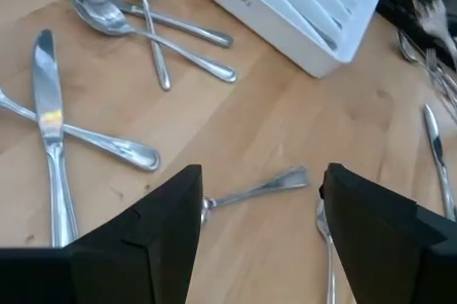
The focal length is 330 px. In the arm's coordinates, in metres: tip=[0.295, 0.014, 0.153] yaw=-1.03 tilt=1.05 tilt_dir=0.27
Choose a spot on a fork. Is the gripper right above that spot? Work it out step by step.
Fork: at (11, 109)
Where the gripper would land: (142, 278)
Gap right in the image ≈ -0.116 m
Gap up in the image ≈ 0.104 m
Image right, in the arm's axes = (cos(yaw), sin(yaw)) = (cos(-1.03), sin(-1.03)) = (0.515, -0.857)
Image up, in the arm's axes = (-sin(yaw), cos(yaw)) = (0.857, 0.515)
Move = gap right · image right + gap up · image up = -0.116 · (0.515, -0.857) + 0.104 · (0.857, 0.515) = (0.029, 0.153) m
New position = tip + move = (0.295, 0.014) + (0.029, 0.153) = (0.324, 0.167) m
Distance to move = √(0.029² + 0.153²) = 0.156 m
Lined up (within 0.02 m)? 0.156 ≥ 0.02, so no
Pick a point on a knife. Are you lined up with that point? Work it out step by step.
Knife: at (47, 130)
Where the gripper would land: (142, 278)
Gap right in the image ≈ -0.088 m
Gap up in the image ≈ 0.092 m
Image right, in the arm's axes = (cos(yaw), sin(yaw)) = (cos(-1.03), sin(-1.03)) = (0.515, -0.857)
Image up, in the arm's axes = (-sin(yaw), cos(yaw)) = (0.857, 0.515)
Move = gap right · image right + gap up · image up = -0.088 · (0.515, -0.857) + 0.092 · (0.857, 0.515) = (0.034, 0.123) m
New position = tip + move = (0.295, 0.014) + (0.034, 0.123) = (0.329, 0.137) m
Distance to move = √(0.034² + 0.123²) = 0.128 m
Lined up (within 0.02 m)? 0.128 ≥ 0.02, so no
